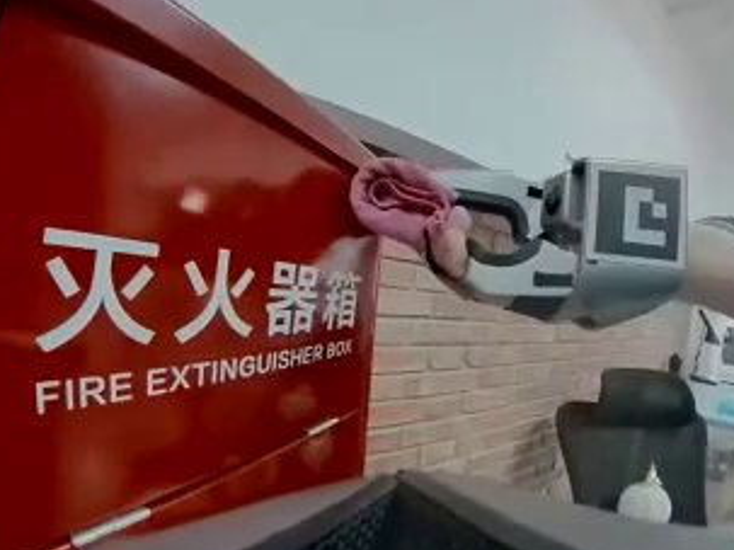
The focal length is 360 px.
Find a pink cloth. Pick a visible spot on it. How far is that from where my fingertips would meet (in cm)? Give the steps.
Where the fingertips would meet: at (417, 460), depth ≈ 11.0 cm
Pink cloth: at (400, 202), depth ≈ 24.4 cm
Ahead = object depth − fingertip depth = 24.4 − 11.0 = 13.4 cm
Right of the fingertips ≈ -0.2 cm
Down from the fingertips ≈ -11.5 cm
Distance = √(ahead² + right² + down²) = √(13.4² + (-0.2)² + (-11.5)²) = 17.7 cm
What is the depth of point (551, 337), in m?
1.103
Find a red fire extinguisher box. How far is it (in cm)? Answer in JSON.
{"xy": [115, 262], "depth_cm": 12.0}
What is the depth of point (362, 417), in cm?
32.6
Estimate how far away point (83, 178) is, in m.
0.104
